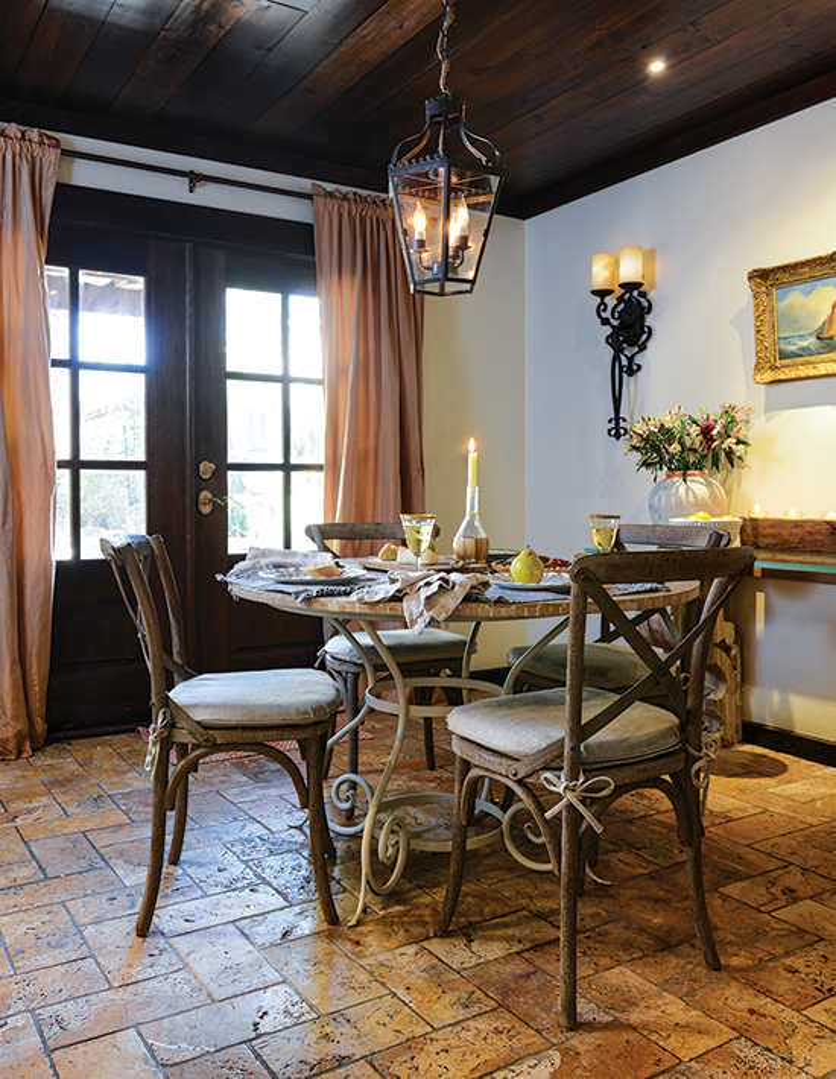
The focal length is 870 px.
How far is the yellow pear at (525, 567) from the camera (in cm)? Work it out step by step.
Endpoints: (527, 546), (527, 583)
Physical span ≈ 8.7 cm
Span in the image = 583 − 546 = 37 px
Distance from the camera = focal length × physical span ÷ span in the image = 870 × 8.7 ÷ 37 = 204.6 cm
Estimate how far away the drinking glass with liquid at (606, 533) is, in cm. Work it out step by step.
Endpoints: (603, 513), (603, 553)
Physical span ≈ 10.1 cm
Span in the image = 553 − 513 = 40 px
Distance from the camera = focal length × physical span ÷ span in the image = 870 × 10.1 ÷ 40 = 219.7 cm
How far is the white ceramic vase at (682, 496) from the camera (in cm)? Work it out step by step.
Endpoints: (648, 503), (724, 491)
Physical span ≈ 30.4 cm
Span in the image = √((724 − 648)² + (503 − 491)²) = 77 px
Distance from the camera = focal length × physical span ÷ span in the image = 870 × 30.4 ÷ 77 = 343.5 cm
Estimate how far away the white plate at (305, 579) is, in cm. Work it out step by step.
Endpoints: (259, 575), (366, 575)
Physical span ≈ 26.4 cm
Span in the image = 366 − 259 = 107 px
Distance from the camera = focal length × physical span ÷ span in the image = 870 × 26.4 ÷ 107 = 214.7 cm
